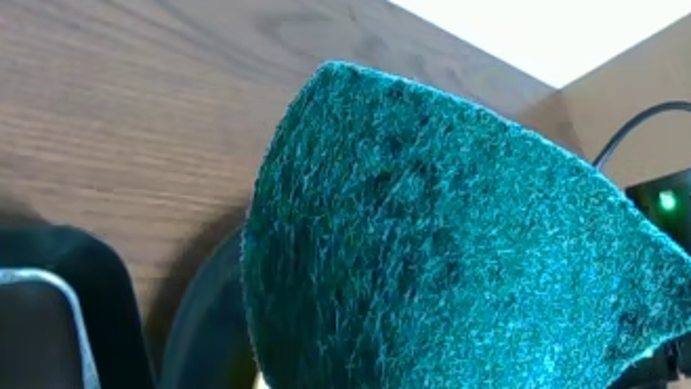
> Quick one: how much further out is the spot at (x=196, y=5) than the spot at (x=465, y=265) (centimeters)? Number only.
41.8
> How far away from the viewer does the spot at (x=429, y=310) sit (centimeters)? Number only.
8.8
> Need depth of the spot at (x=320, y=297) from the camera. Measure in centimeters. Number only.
9.3
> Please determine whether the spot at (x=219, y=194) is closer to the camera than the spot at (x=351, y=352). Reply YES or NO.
NO
